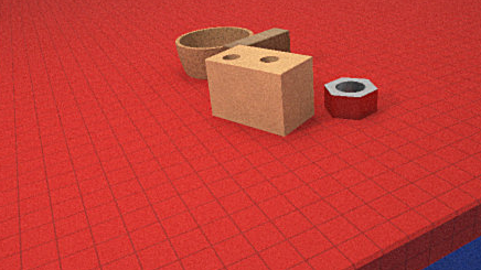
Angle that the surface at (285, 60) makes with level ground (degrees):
1 deg
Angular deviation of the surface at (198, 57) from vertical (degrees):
5 deg
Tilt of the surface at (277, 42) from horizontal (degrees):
89 deg
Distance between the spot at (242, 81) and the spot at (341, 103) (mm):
81 millimeters
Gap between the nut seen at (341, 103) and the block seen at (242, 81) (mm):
12 millimeters
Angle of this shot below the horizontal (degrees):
28 deg
